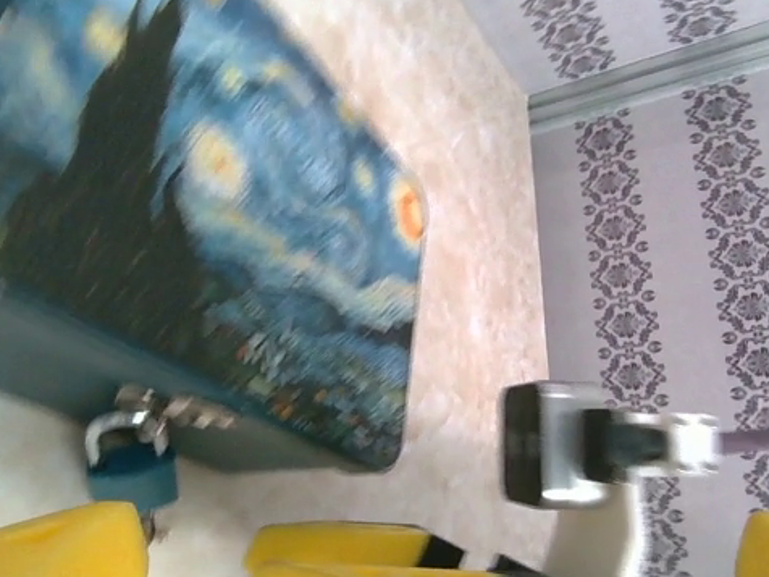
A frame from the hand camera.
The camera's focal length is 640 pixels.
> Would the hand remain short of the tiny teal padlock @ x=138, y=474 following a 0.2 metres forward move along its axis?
no
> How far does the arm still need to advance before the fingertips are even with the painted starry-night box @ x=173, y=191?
Estimated 8.7 centimetres.
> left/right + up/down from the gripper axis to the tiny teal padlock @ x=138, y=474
The sideways and vertical offset from the gripper's axis to the tiny teal padlock @ x=138, y=474 is 9.3 centimetres to the left and 5.9 centimetres down.
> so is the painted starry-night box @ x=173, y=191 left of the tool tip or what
yes
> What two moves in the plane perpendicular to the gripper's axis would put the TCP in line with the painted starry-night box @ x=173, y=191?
It's 6.8 centimetres to the left and 2.8 centimetres up in the gripper's frame.
